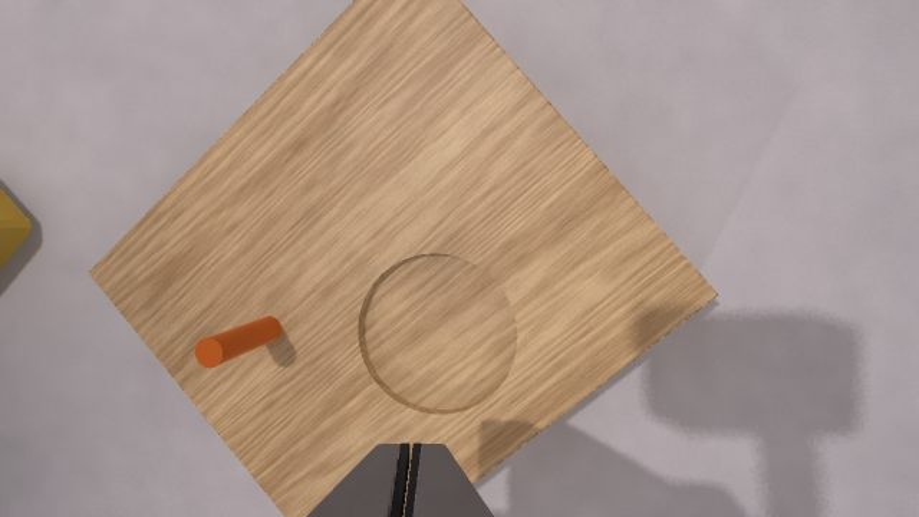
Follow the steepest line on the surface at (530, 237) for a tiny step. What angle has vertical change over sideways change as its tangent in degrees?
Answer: 0 degrees
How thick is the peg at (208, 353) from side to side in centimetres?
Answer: 0.8 centimetres
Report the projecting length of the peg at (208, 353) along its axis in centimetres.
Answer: 3.2 centimetres
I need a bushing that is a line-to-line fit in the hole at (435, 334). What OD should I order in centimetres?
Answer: 4.9 centimetres
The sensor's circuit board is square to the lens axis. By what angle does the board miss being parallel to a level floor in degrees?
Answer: 11 degrees
